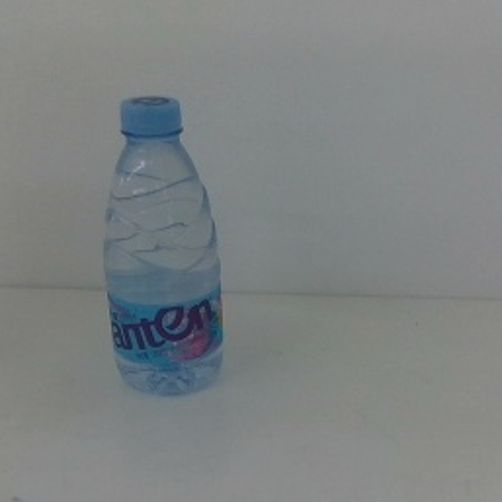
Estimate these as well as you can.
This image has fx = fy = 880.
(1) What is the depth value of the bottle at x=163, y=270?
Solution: ~48.4 cm
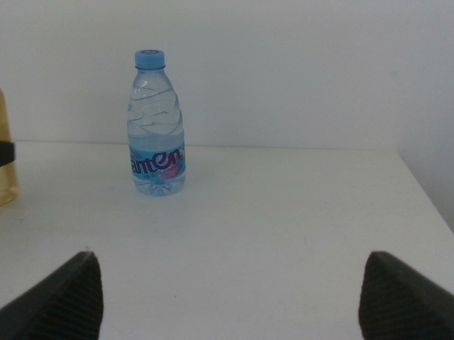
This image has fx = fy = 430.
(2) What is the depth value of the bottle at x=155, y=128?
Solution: ~48.0 cm
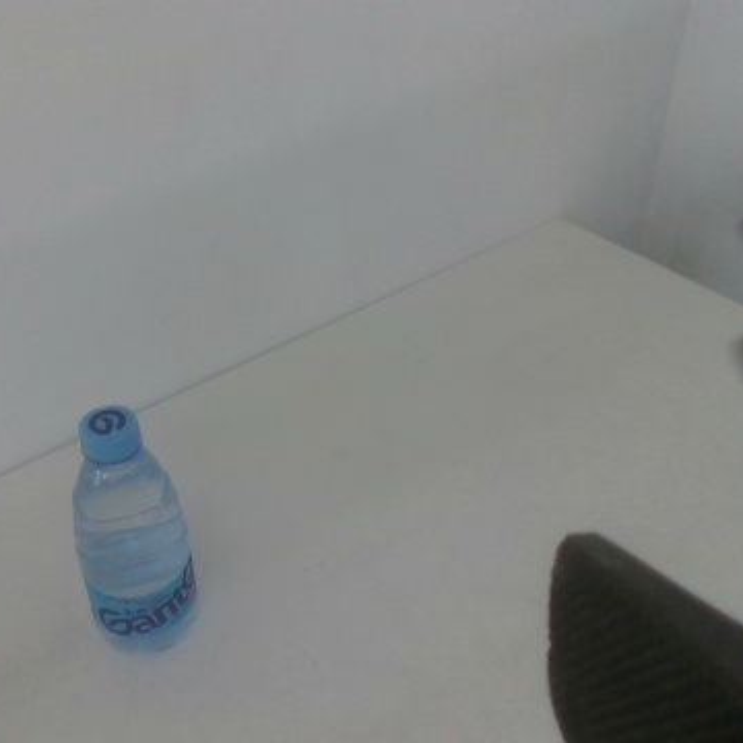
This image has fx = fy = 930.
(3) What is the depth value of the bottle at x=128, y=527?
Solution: ~49.9 cm
